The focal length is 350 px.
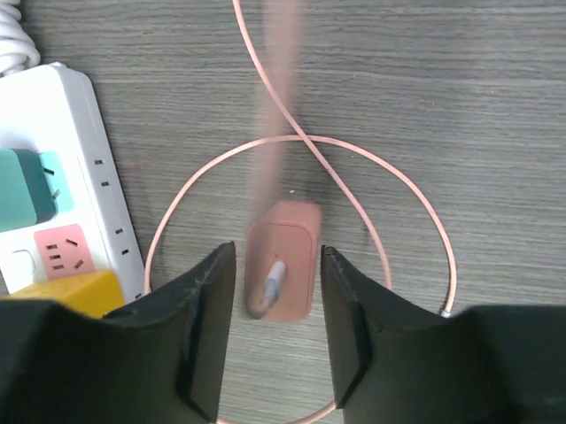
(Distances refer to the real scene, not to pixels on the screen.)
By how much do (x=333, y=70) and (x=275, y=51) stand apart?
34mm

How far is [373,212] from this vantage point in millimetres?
196

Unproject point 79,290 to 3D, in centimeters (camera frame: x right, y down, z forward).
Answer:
(-10.3, 4.0, 17.5)

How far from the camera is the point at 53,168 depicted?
0.190 meters

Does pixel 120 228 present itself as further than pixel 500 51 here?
Yes

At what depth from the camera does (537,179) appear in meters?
0.178

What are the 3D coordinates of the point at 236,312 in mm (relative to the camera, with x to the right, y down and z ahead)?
(-30, 64, 223)

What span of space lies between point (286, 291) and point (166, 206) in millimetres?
119

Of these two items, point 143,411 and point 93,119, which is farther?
point 93,119

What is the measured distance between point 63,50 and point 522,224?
11.12 inches

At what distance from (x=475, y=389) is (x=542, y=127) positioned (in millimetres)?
189

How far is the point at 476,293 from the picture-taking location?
19.4 cm

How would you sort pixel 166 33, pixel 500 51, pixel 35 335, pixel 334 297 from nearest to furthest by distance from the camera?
pixel 35 335, pixel 334 297, pixel 500 51, pixel 166 33

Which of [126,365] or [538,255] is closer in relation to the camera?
[126,365]

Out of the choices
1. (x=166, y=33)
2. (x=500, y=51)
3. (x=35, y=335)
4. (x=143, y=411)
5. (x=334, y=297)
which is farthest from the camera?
(x=166, y=33)

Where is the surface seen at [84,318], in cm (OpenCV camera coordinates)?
(-2.4, 1.3, 4.2)

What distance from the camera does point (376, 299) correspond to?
0.085 m

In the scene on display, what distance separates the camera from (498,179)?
7.13 inches

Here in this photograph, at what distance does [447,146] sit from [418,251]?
60 mm

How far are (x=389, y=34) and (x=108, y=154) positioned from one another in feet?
0.565

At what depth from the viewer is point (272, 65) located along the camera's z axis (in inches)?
7.47

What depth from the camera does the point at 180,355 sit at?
0.232 feet

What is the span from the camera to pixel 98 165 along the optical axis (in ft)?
0.650
